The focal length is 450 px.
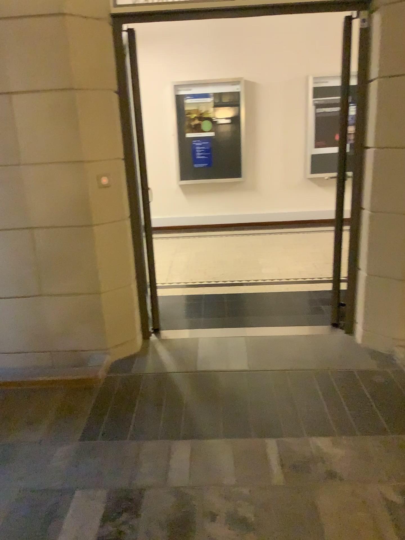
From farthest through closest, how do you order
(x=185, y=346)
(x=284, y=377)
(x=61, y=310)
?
(x=185, y=346)
(x=61, y=310)
(x=284, y=377)

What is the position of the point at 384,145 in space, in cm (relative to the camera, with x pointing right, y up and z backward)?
(111, 72, -272)

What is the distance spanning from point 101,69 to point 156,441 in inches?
81.7

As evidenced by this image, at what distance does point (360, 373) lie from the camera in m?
2.72

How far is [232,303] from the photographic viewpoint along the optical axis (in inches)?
155

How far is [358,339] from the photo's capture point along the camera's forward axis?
307 cm

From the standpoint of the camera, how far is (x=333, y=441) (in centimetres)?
214

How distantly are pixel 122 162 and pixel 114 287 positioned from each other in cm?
80

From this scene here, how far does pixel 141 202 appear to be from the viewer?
3.10 m

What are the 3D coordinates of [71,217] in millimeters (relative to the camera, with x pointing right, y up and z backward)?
(-793, 286, -2730)

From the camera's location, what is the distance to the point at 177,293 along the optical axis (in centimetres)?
422

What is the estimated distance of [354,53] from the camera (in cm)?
272

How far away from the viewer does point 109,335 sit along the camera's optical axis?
2.97 metres

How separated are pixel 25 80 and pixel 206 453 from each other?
2209 mm

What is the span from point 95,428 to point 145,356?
79cm

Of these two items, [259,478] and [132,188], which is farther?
[132,188]

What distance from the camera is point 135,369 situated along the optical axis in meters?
2.88

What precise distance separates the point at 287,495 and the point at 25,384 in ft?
5.58

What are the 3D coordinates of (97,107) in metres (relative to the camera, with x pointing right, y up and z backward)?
(-0.62, 0.92, -2.64)

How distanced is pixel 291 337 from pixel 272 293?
0.94m

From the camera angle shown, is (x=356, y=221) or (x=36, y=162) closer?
(x=36, y=162)

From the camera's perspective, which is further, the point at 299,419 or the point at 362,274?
the point at 362,274

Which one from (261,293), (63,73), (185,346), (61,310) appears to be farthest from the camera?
(261,293)
